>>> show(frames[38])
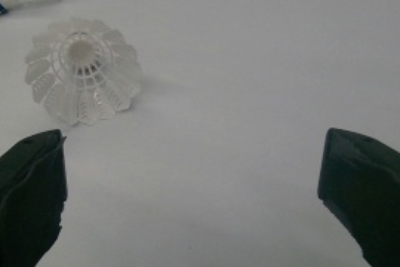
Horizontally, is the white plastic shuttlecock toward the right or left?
Left
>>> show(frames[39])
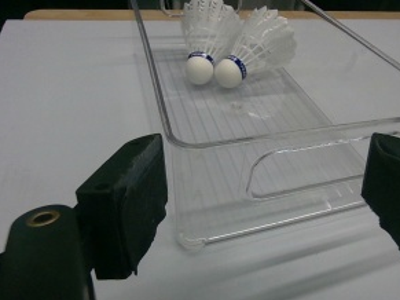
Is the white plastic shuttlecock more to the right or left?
Right
